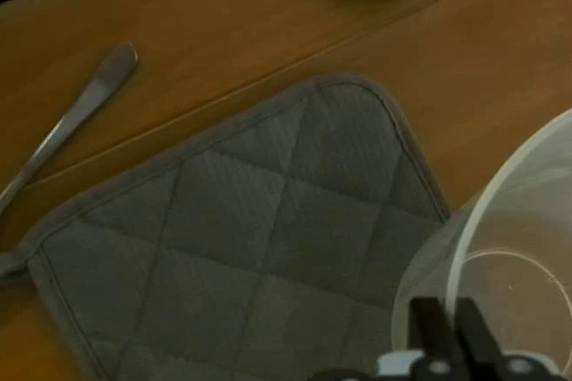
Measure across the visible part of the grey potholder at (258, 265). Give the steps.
Physical size ~ 20.7 cm
Endpoints: (77, 356), (431, 179)
Apparent size = sqrt((431 - 77)**2 + (356 - 179)**2) = 396 px
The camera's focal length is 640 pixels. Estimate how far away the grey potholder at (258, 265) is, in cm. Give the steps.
Distance from the camera = focal length * physical size / apparent size = 640 * 20.7 / 396 = 33.5 cm
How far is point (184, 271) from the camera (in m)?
0.328
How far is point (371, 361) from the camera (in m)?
0.348
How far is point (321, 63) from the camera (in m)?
0.343
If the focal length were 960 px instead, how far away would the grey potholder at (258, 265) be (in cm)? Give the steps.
Distance from the camera = focal length * physical size / apparent size = 960 * 20.7 / 396 = 50.2 cm
